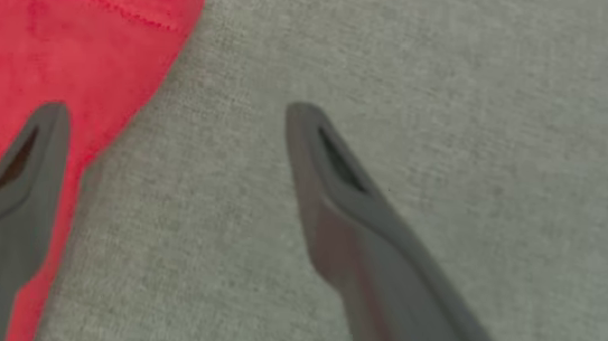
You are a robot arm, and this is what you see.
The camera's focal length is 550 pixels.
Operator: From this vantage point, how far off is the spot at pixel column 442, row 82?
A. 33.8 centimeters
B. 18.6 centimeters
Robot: B
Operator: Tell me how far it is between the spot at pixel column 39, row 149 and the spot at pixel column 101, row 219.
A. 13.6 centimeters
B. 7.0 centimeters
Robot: B
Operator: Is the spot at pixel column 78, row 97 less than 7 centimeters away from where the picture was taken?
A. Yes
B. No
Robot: B
